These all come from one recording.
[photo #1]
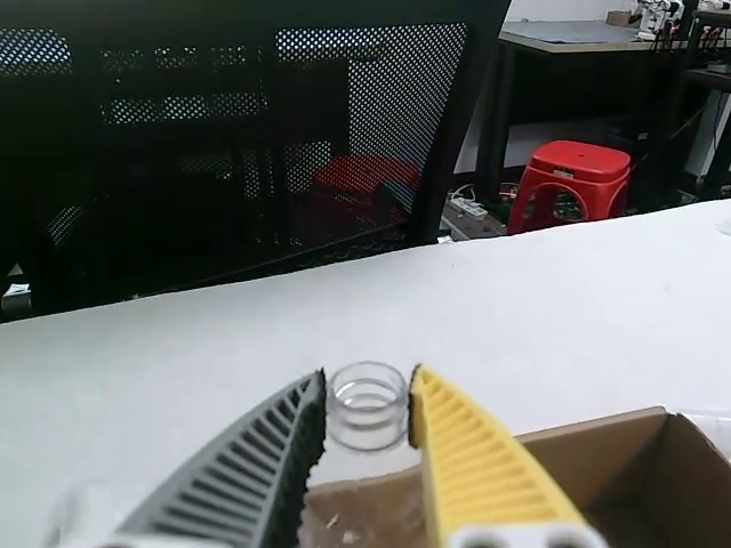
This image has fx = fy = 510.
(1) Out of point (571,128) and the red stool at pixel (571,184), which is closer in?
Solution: The red stool at pixel (571,184) is nearer the lens.
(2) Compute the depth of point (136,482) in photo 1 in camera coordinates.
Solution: About 0.237 metres.
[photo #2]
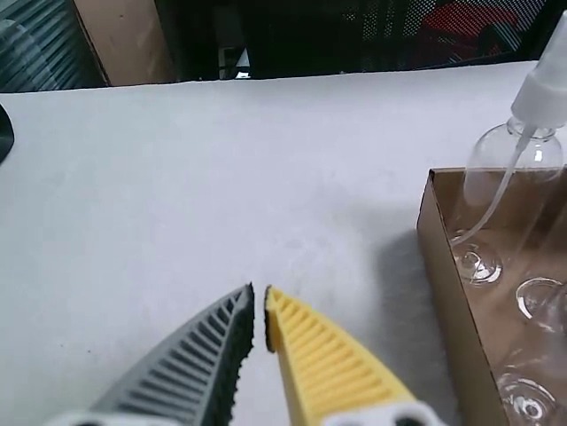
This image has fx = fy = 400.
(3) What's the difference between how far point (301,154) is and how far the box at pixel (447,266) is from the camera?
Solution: 0.139 metres, approximately.
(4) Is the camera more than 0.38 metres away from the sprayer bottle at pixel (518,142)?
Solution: No
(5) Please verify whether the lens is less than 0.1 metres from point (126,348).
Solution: No
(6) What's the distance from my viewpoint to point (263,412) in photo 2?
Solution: It's about 0.205 metres away.
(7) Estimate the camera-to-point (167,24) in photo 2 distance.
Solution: 1.202 metres, roughly.
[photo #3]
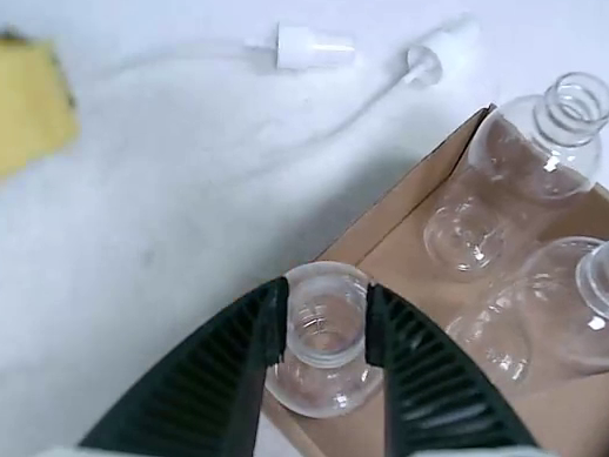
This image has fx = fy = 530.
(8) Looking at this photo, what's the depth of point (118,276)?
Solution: 0.253 metres, roughly.
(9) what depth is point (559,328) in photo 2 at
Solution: Close to 0.224 metres.
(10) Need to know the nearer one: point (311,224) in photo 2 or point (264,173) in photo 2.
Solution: The closer one is point (311,224) in photo 2.
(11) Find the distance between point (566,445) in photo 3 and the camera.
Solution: It's 0.221 metres away.
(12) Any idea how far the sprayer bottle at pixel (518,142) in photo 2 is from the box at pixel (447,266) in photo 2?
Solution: ~0.070 metres
